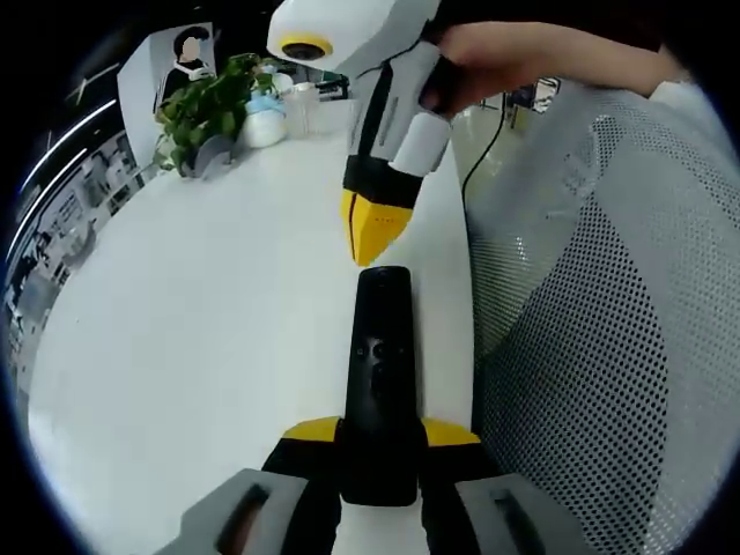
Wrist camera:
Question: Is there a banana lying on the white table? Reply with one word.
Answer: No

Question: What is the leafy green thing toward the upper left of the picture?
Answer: It is a potted plant.

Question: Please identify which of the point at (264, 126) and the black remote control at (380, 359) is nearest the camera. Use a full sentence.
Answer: Checking the point at (264, 126) against the black remote control at (380, 359), the one with less depth is the black remote control.

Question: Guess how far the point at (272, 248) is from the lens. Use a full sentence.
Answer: The camera sees the point at (272, 248) at a depth of 22.2 centimeters.

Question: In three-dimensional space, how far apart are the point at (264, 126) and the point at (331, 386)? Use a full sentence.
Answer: The point at (331, 386) lies at a distance from the point at (264, 126) of about 58.9 centimeters.

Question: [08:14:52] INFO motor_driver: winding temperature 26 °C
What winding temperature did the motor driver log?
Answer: 26 °C

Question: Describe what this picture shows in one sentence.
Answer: A gripper with yellow-and-black fingers holds a black remote over a white table, while a hand holds another yellow-tipped gripper near the remote's far end, with a plant in the background and a perforated grey surface on the right.

